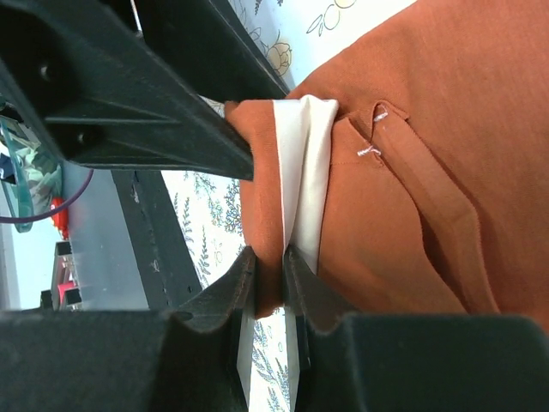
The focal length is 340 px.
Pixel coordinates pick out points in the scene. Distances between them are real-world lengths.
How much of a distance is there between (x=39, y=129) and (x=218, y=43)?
0.08 metres

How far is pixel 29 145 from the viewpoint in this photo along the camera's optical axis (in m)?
0.71

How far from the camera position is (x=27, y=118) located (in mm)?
122

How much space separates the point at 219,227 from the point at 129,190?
0.19m

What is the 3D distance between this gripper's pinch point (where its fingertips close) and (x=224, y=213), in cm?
7.4

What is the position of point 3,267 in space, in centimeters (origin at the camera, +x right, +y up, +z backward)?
(-148.4, -31.5, -182.4)

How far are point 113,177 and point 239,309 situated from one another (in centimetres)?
38.0

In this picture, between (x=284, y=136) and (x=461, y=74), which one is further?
(x=284, y=136)

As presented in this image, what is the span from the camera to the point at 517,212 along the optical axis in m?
0.09

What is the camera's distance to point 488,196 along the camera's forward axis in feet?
0.30

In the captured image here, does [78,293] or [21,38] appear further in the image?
[78,293]

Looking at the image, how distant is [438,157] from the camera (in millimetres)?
99

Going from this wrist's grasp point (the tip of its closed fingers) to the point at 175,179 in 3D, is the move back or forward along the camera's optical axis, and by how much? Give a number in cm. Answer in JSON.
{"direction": "forward", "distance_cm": 11.8}

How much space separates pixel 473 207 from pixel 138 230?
1.054ft

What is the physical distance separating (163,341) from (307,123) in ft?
0.34

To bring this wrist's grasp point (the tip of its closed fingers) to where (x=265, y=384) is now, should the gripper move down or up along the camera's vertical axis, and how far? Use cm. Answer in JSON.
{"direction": "down", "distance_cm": 8.2}

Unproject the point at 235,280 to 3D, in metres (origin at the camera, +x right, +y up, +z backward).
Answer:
(-0.012, -0.021, -0.101)

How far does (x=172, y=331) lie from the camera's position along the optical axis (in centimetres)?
3.4

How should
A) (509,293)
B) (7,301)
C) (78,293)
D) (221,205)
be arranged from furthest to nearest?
(7,301) > (78,293) > (221,205) > (509,293)

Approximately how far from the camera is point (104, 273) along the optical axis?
487mm

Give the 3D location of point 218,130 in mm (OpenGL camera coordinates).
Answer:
(-20, 28, -121)

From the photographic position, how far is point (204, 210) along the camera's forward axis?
23.4 cm

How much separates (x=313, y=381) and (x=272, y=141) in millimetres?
86

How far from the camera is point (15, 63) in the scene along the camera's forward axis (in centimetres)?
10.3

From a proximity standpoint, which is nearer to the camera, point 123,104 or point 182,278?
point 123,104

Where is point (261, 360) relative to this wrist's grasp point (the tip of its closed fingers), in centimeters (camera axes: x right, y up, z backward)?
(-0.7, -6.9, -4.7)

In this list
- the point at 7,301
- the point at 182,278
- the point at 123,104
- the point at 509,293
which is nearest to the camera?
the point at 509,293
